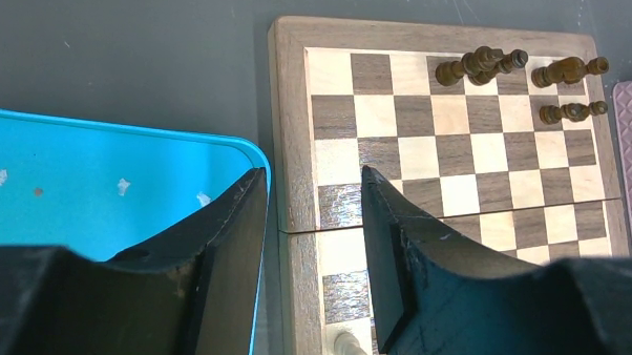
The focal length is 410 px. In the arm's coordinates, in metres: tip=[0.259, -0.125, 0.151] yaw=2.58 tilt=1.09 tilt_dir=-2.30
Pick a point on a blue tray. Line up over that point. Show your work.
Blue tray: pixel (90, 187)
Going straight down, the gripper lands at: (251, 191)
Error right in the image ~ -0.098 m
Error up in the image ~ 0.001 m
Image right, in the arm's axes = (cos(yaw), sin(yaw)) = (cos(2.58), sin(2.58)) = (-0.846, 0.533)
Image up, in the arm's axes = (-sin(yaw), cos(yaw)) = (-0.533, -0.846)
Move = error right * image right + error up * image up = -0.098 * (-0.846, 0.533) + 0.001 * (-0.533, -0.846) = (0.082, -0.053) m
Goal = tip + move = (0.259, -0.125) + (0.082, -0.053) = (0.341, -0.178) m
Distance to move = sqrt(0.082**2 + (-0.053)**2) = 0.098 m
Lined up to begin with (within 0.02 m)? 0.098 >= 0.02, so no
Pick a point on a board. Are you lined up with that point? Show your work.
Board: pixel (527, 187)
Going straight down, the gripper lands at: (251, 191)
Error right in the image ~ 0.208 m
Error up in the image ~ 0.005 m
Image right, in the arm's axes = (cos(yaw), sin(yaw)) = (cos(2.58), sin(2.58)) = (-0.846, 0.533)
Image up, in the arm's axes = (-sin(yaw), cos(yaw)) = (-0.533, -0.846)
Move = error right * image right + error up * image up = 0.208 * (-0.846, 0.533) + 0.005 * (-0.533, -0.846) = (-0.179, 0.107) m
Goal = tip + move = (0.259, -0.125) + (-0.179, 0.107) = (0.080, -0.018) m
Distance to move = sqrt((-0.179)**2 + 0.107**2) = 0.209 m
Lined up (within 0.02 m)? 0.209 >= 0.02, so no
